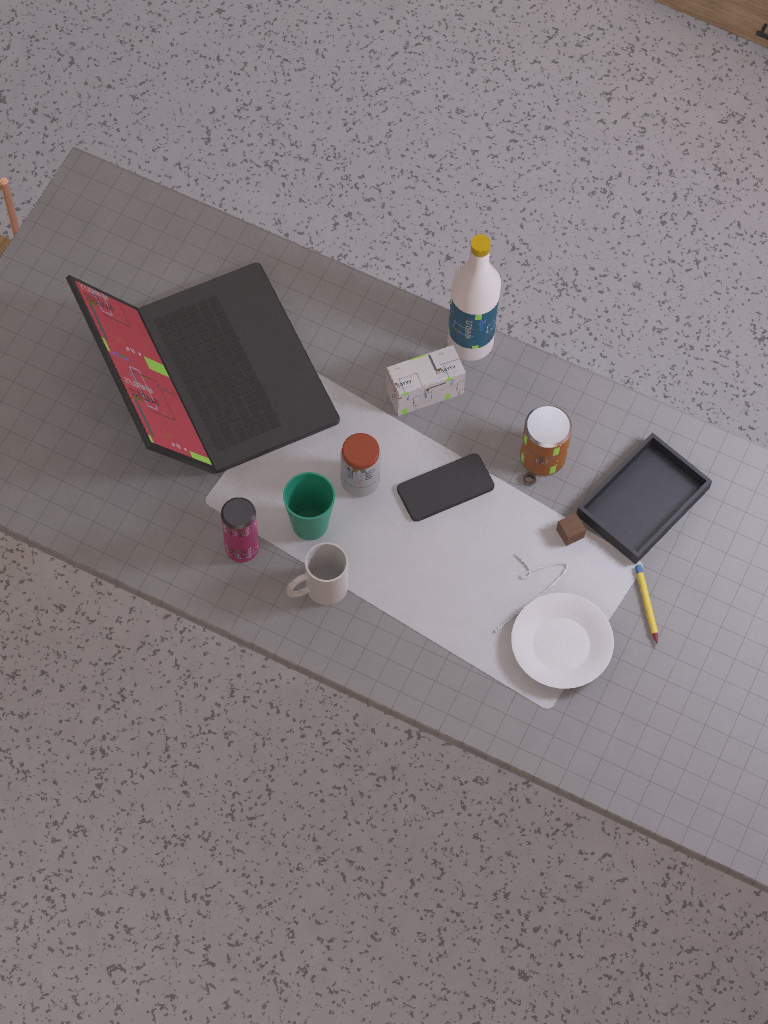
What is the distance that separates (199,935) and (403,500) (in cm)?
108.8

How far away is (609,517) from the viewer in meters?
3.457

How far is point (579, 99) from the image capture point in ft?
16.023

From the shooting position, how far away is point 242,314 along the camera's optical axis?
11.774ft

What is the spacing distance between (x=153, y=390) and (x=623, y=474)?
75.4 centimetres

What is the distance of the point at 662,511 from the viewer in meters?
3.463

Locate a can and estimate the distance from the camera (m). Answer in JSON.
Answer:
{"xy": [240, 529], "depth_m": 3.302}

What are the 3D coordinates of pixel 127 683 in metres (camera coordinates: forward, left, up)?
(4.291, 0.501, -0.335)

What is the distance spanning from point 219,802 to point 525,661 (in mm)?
1057

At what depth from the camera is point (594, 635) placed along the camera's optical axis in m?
3.367

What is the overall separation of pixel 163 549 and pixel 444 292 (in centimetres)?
143.2

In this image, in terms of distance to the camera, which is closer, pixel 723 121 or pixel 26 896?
pixel 26 896

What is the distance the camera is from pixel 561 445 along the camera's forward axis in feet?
11.152

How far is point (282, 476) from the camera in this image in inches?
137.04

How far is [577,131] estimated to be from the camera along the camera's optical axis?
4.848 meters

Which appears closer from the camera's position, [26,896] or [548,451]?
[548,451]

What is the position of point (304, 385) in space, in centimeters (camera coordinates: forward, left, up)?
(353.6, 12.8, 20.4)

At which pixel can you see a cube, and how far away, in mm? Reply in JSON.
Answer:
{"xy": [571, 529], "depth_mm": 3415}
